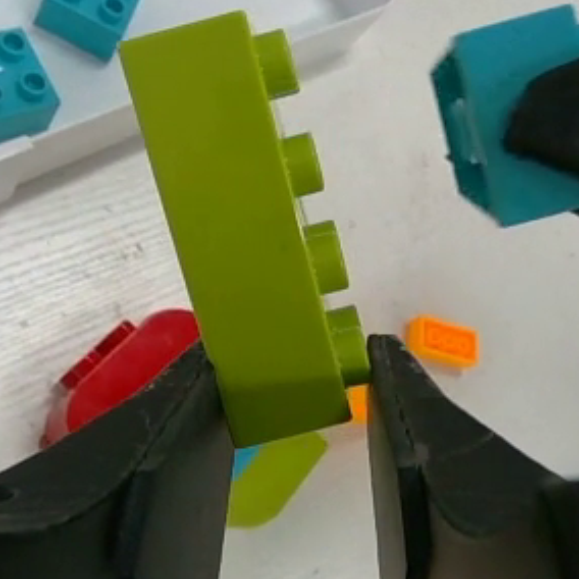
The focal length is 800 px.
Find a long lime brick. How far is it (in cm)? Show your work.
Location: (235, 223)
Edge pixels: (197, 22), (304, 433)
Span in pixels = sqrt((304 - 197)**2 + (433 - 22)**2) = 425 px
Actual span ~ 6.5 cm
Distance = focal length * actual span / span in pixels = 800 * 6.5 / 425 = 12.2 cm
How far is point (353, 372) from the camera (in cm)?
13.0
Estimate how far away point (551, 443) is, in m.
0.381
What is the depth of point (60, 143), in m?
0.268
